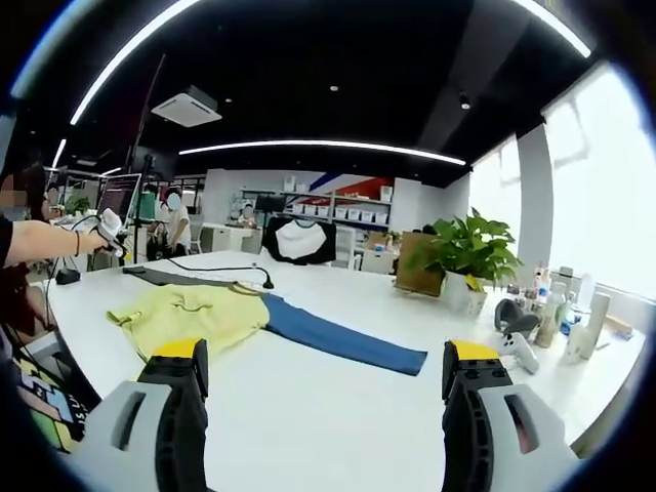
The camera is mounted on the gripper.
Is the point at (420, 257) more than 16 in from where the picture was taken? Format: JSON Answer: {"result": true}
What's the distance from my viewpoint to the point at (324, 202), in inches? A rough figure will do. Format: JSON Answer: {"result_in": 212}
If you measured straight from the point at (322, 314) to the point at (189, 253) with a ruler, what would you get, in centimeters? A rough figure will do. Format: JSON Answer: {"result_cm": 233}
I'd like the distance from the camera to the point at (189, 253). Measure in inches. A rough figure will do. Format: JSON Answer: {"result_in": 87}
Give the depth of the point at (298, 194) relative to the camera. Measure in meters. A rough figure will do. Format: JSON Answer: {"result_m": 5.47}
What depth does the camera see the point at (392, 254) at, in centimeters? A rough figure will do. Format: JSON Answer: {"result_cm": 296}
